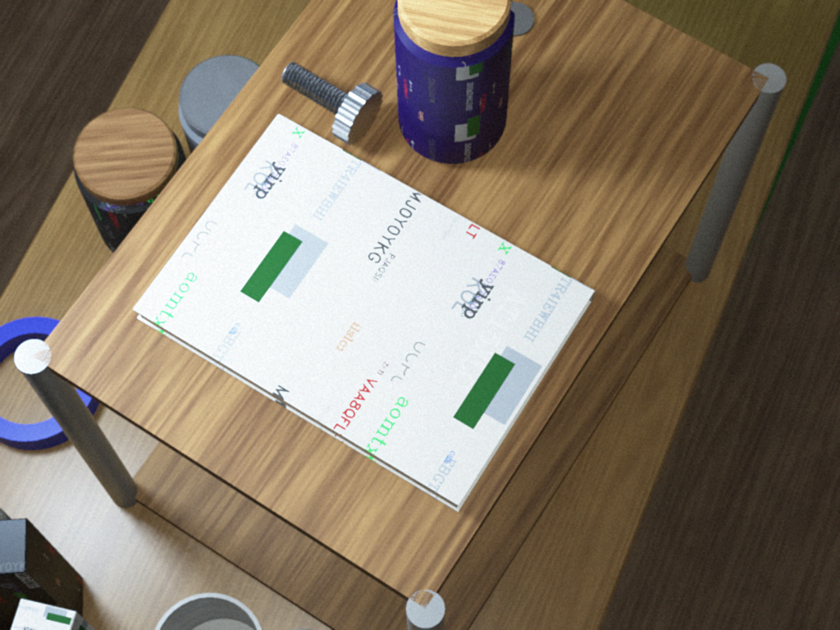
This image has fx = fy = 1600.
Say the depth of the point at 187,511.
Roughly 122 cm.
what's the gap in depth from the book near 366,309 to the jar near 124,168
The jar near 124,168 sits 26 cm further back.
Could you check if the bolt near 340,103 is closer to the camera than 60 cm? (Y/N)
N
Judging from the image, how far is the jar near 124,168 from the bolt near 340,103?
They're about 28 cm apart.
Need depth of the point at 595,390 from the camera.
About 125 cm.
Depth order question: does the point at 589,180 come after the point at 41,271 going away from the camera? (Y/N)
N
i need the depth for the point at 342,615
Its depth is about 119 cm.
